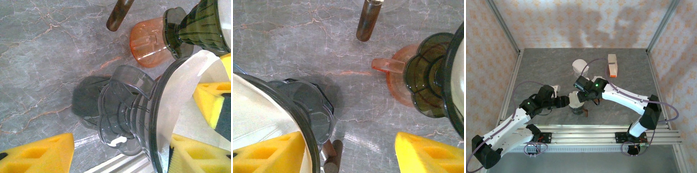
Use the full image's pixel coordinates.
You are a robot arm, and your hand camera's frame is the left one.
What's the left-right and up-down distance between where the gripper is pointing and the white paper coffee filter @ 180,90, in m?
right 0.037 m; up 0.035 m
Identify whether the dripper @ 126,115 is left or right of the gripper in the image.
right
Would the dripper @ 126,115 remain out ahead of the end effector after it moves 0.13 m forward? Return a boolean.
false
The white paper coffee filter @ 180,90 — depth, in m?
0.081 m
